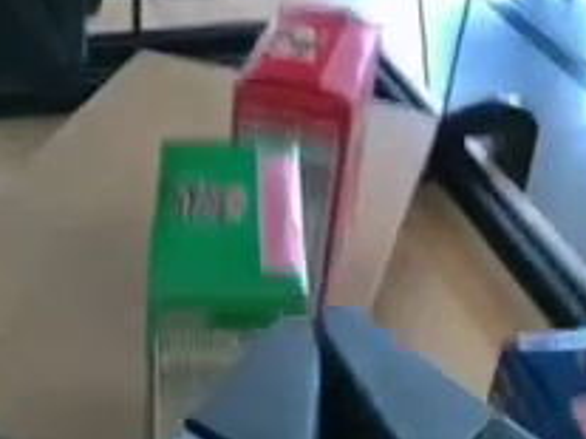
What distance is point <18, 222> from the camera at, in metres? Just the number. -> 0.440
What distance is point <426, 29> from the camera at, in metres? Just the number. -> 2.767
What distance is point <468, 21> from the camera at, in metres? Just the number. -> 2.865
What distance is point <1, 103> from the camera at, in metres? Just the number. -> 0.596
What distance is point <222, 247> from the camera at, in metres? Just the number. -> 0.223
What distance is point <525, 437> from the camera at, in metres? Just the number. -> 0.073
